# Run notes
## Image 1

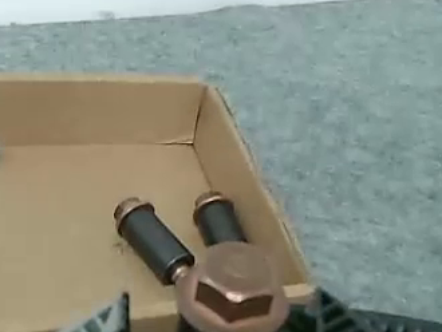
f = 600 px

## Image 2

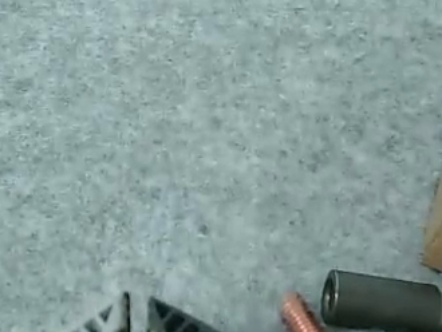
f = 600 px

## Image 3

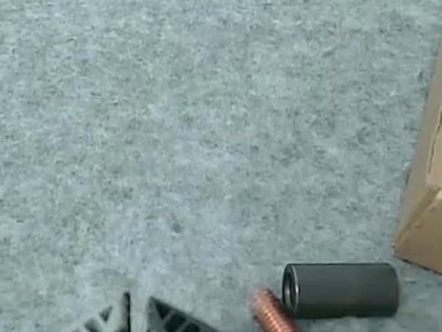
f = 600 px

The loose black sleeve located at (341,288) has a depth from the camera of 19 centimetres.
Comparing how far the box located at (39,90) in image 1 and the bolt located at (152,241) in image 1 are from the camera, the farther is the box.
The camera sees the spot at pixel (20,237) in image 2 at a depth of 21 centimetres.
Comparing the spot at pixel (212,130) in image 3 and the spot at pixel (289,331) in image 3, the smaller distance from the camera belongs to the spot at pixel (289,331) in image 3.
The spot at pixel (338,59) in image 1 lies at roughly 49 centimetres from the camera.
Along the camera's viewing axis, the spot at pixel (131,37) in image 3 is 27 centimetres out.
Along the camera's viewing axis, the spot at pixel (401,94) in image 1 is 47 centimetres out.
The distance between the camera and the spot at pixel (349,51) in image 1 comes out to 50 centimetres.
